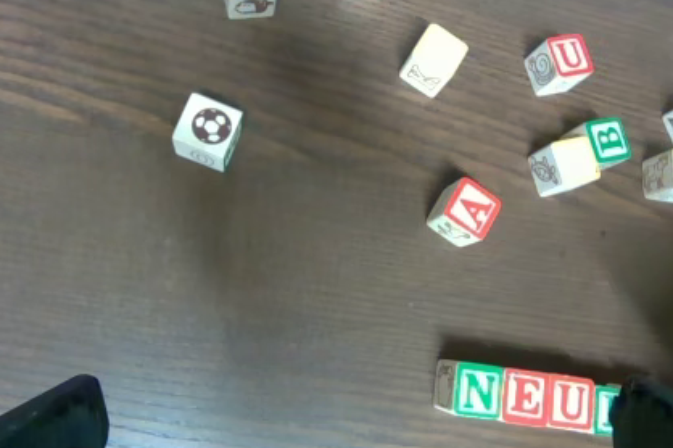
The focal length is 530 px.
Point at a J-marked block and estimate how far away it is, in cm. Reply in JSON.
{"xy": [467, 207], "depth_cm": 31.7}
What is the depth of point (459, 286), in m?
0.339
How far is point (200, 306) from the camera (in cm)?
29.9
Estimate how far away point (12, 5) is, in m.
0.309
